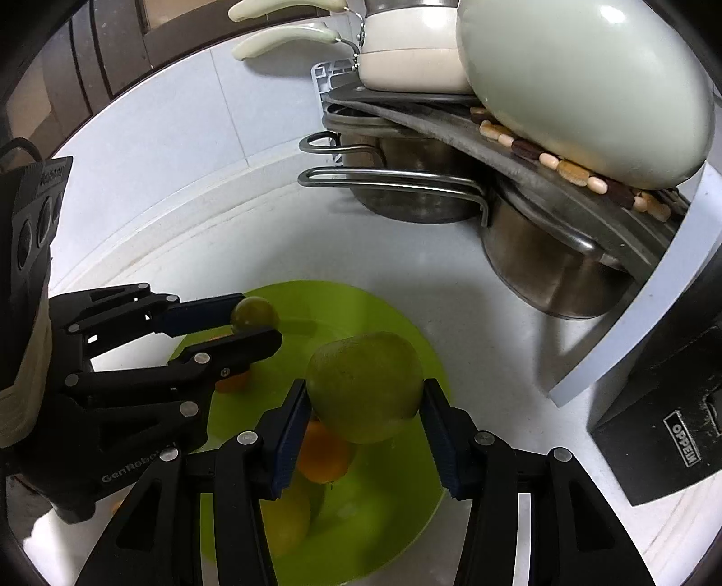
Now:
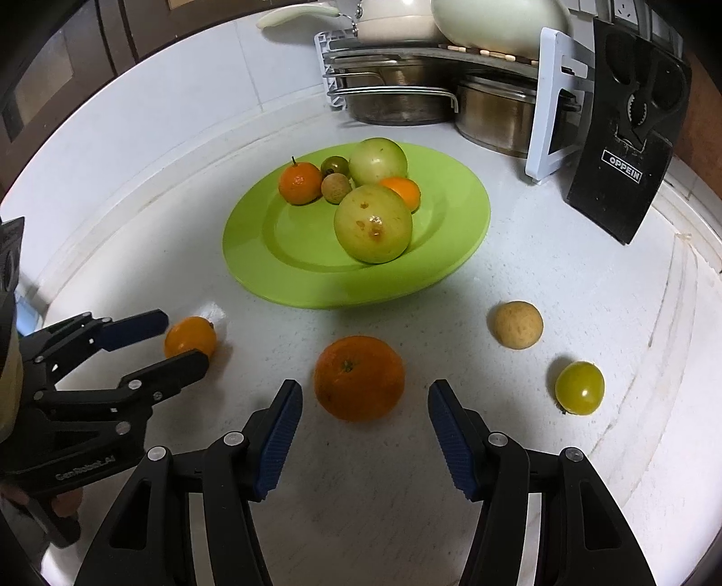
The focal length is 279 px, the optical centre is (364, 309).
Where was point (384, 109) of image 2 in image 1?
[386, 198]
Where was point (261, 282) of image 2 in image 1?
hidden
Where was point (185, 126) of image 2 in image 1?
[159, 184]
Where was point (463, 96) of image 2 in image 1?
[497, 207]
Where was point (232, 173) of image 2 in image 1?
[197, 264]
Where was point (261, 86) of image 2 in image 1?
[247, 135]
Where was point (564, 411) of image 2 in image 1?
out of view
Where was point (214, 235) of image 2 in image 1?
hidden
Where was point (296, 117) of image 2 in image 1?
[290, 176]
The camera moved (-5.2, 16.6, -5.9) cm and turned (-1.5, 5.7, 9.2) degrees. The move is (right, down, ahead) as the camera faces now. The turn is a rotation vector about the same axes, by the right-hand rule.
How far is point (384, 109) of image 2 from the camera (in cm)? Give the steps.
Match in image 1: (386, 198)
Lens distortion: too large to triangulate
Depth ≈ 32.2 cm
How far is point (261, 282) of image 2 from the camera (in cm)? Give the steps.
Match in image 1: hidden, so can't triangulate
Depth ≈ 17.2 cm
